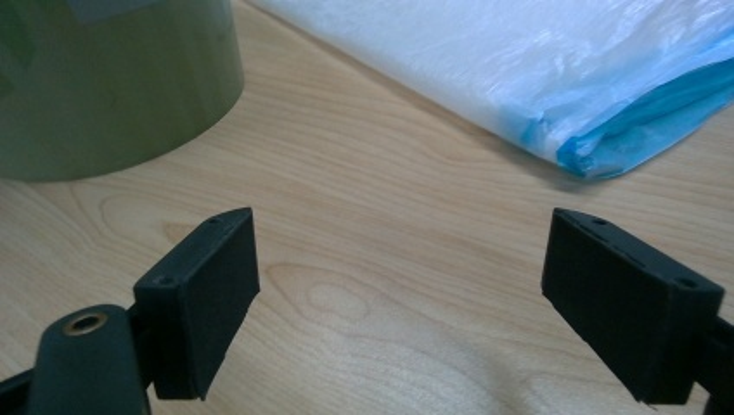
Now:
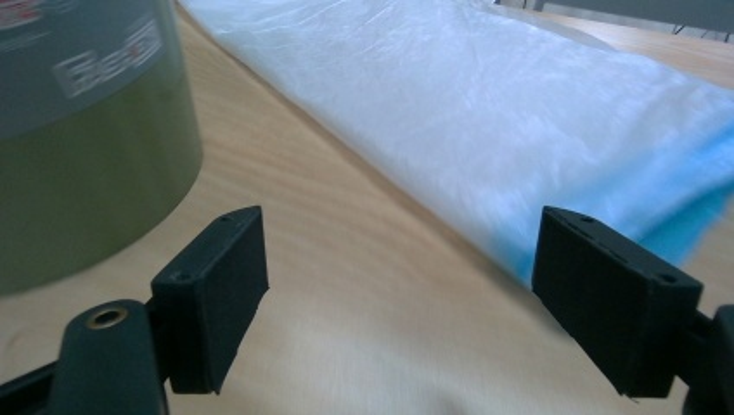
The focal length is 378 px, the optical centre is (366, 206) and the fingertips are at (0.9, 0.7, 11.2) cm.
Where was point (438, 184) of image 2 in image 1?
[451, 79]
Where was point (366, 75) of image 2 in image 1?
[387, 14]
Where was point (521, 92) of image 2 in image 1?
[534, 13]
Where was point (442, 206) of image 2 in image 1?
[454, 97]
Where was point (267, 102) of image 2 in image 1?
[298, 43]
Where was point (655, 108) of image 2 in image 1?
[664, 9]
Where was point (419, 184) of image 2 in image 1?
[434, 82]
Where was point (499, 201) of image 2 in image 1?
[506, 86]
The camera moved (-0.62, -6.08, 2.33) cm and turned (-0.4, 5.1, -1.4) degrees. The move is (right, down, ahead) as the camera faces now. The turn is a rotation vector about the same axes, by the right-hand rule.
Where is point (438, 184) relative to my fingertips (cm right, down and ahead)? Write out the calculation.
Same point in image 1: (451, 79)
Lens distortion: small
With the camera's turn undone = (451, 79) rotated by (0.4, -5.1, 1.4) degrees = (419, 80)
Disparity in y = 80 - 184 = -104 px
Pixels from centre = 80 - 206 = -126 px
Depth = (focal length · move down - pixels from centre · move ahead) / disparity = (378 · (-6.08) - (-126) · 2.33) / (-104) = (-2298.24 - (-293.58)) / (-104) = -2004.66 / (-104) = 19.3 cm
Right of the camera = (x - centre x) · depth / focal length = (438 - 366) · 19.3 / 378 = 3.7 cm
Down from the camera = (y - centre y) · depth / focal length = (184 - 206) · 19.3 / 378 = -1.1 cm
From the fingertips = (right, down, depth) - fingertips = (3.7, -1.1, 19.3) - (0.9, 0.7, 11.2) = (2.8, -1.8, 8.1) cm
Between the fingers? no
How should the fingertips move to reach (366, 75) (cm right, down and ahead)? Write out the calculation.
Same point in image 1: (387, 14)
Lens distortion: small
With the camera's turn undone = (387, 14) rotated by (0.4, -5.1, 1.4) degrees = (358, 11)
Disparity in y = 11 - 75 = -64 px
Pixels from centre = 11 - 206 = -195 px
Depth = (focal length · move down - pixels from centre · move ahead) / disparity = (378 · (-6.08) - (-195) · 2.33) / (-64) = (-2298.24 - (-454.35)) / (-64) = -1843.89 / (-64) = 28.8 cm
Right of the camera = (x - centre x) · depth / focal length = (366 - 366) · 28.8 / 378 = 0.0 cm
Down from the camera = (y - centre y) · depth / focal length = (75 - 206) · 28.8 / 378 = -10.0 cm
From the fingertips = (right, down, depth) - fingertips = (0.0, -10.0, 28.8) - (0.9, 0.7, 11.2) = (-0.9, -10.7, 17.6) cm
Between the fingers? no
